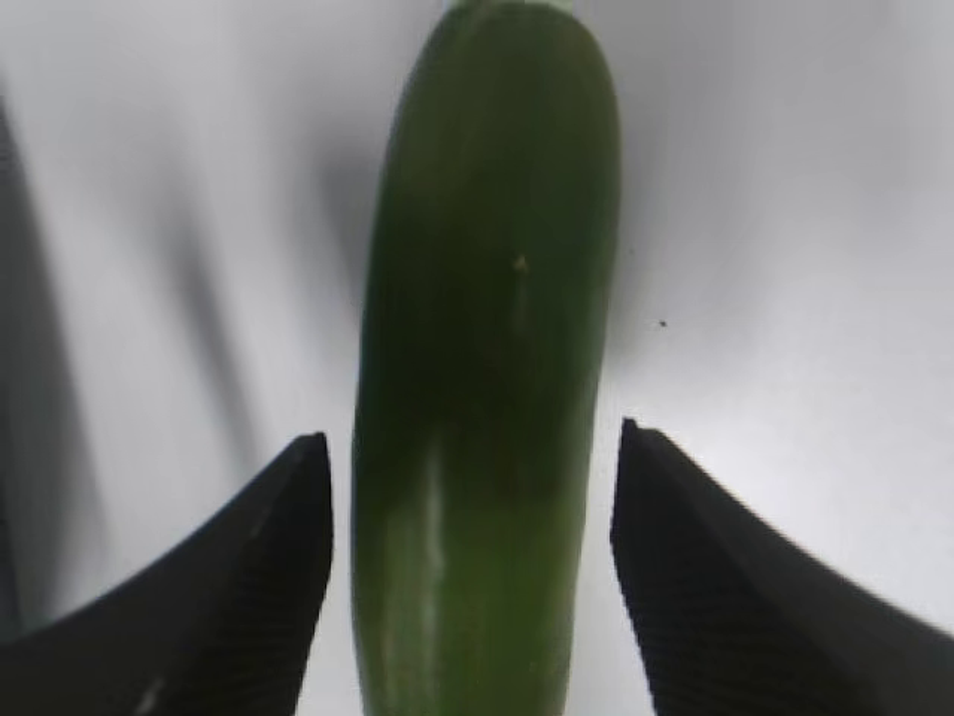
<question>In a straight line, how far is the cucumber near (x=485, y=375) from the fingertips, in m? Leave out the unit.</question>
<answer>0.020</answer>
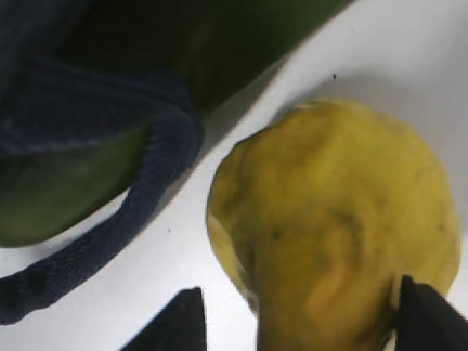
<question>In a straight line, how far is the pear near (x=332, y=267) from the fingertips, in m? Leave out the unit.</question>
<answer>0.018</answer>
